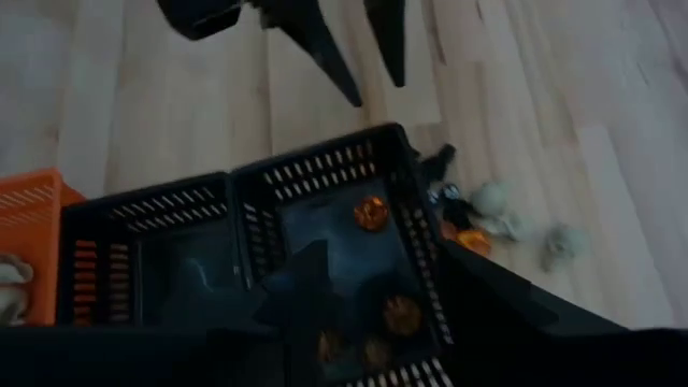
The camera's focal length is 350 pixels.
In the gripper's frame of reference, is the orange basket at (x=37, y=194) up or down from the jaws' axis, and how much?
0.026 m down
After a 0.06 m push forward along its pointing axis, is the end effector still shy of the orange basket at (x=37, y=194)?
yes
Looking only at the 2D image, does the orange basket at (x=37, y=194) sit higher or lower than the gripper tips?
higher
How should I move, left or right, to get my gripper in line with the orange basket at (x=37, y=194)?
left
